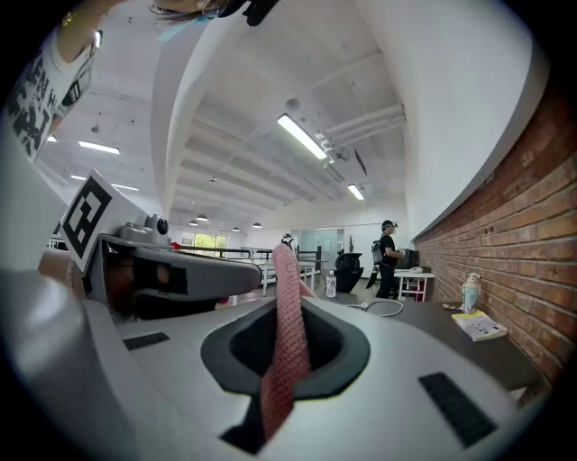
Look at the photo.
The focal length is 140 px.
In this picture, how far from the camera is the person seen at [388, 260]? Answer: Approximately 6.9ft.
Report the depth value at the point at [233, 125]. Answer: Approximately 7.0ft.
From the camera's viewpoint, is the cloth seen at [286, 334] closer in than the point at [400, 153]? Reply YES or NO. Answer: YES.
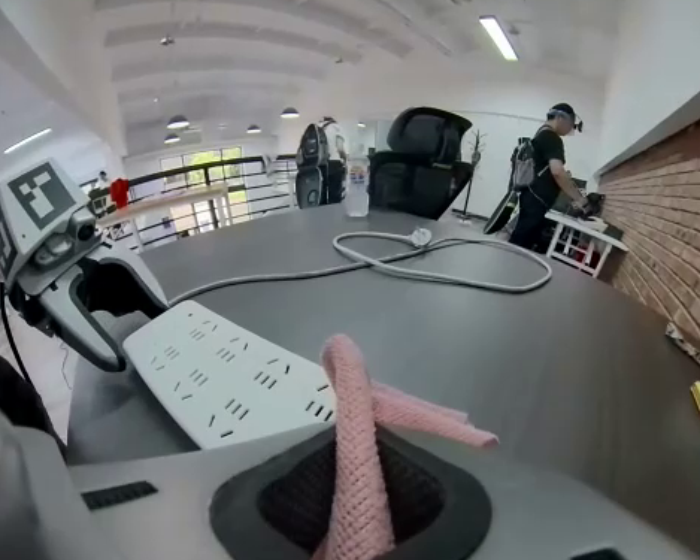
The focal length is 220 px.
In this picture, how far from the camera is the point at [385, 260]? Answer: Approximately 1.2ft.
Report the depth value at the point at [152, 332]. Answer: Approximately 0.5ft.
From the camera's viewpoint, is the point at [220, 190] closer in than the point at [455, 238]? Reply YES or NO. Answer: NO.
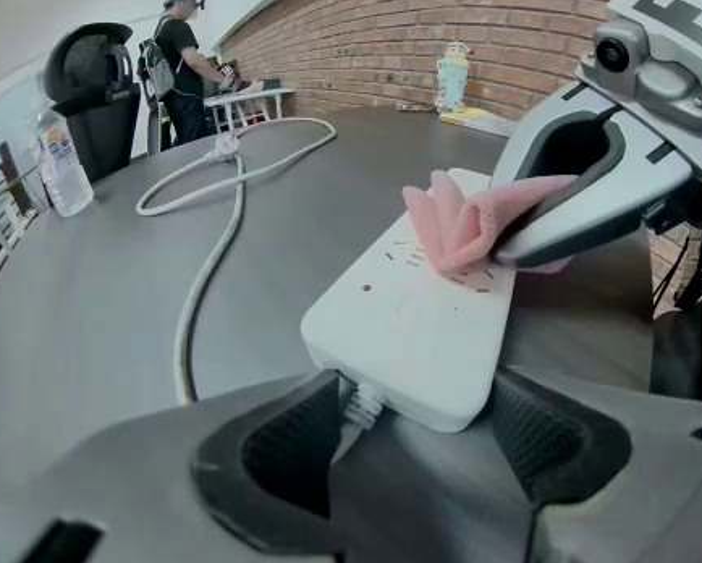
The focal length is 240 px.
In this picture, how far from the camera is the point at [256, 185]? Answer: Approximately 0.9ft.
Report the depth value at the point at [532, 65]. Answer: Approximately 1.3ft.
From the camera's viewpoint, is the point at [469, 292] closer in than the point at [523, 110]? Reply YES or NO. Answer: YES.
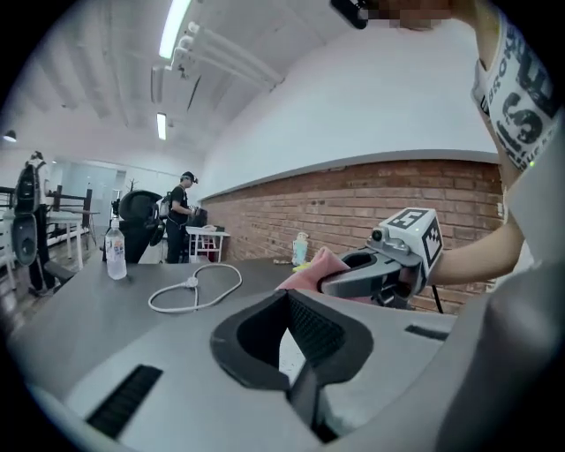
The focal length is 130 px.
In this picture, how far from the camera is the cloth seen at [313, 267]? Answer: Approximately 0.5ft.
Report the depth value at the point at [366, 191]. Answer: Approximately 2.3ft.
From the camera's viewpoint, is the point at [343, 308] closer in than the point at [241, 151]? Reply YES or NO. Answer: YES.
